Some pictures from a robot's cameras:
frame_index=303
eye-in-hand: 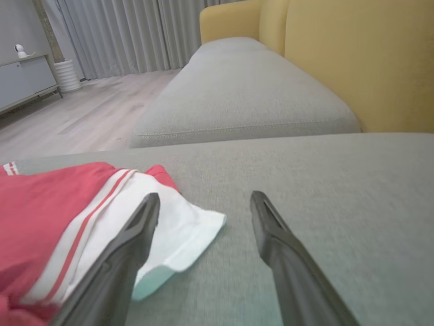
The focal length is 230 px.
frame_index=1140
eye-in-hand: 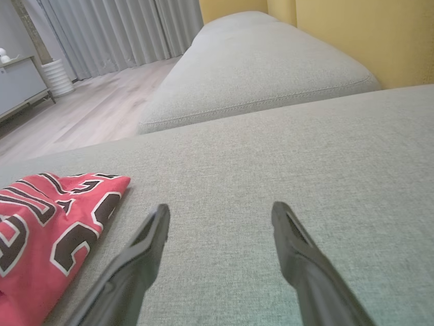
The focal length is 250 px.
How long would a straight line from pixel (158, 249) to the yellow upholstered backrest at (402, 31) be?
598 mm
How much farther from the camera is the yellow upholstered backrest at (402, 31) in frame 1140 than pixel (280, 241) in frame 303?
403 mm
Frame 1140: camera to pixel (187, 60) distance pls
941 mm
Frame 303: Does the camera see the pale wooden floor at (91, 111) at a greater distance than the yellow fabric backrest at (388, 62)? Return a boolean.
true
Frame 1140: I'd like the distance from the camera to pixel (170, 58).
3530 mm
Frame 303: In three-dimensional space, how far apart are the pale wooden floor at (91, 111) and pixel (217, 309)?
2197 mm
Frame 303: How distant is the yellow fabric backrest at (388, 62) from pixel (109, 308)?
591 mm
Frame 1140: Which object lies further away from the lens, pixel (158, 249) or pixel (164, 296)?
pixel (164, 296)
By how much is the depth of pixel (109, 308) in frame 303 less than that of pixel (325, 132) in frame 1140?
220 mm
